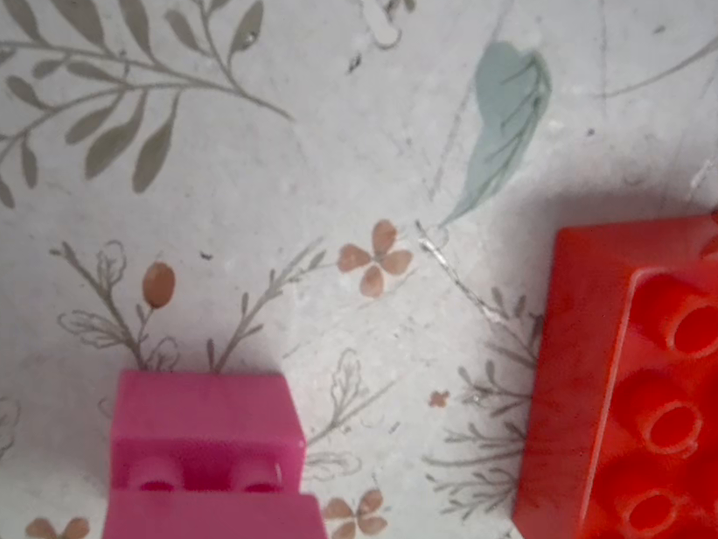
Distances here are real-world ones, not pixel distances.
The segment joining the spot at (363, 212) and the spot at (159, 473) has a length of 2.0 inches.
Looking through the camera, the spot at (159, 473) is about 3.3 inches away.
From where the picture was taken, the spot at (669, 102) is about 4.4 inches away.
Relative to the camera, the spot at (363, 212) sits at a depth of 4.0 inches.
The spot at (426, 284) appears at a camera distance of 4.3 inches.
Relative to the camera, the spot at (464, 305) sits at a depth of 4.5 inches.
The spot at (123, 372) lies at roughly 3.8 inches from the camera.
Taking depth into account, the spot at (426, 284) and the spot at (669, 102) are 1.9 inches apart.
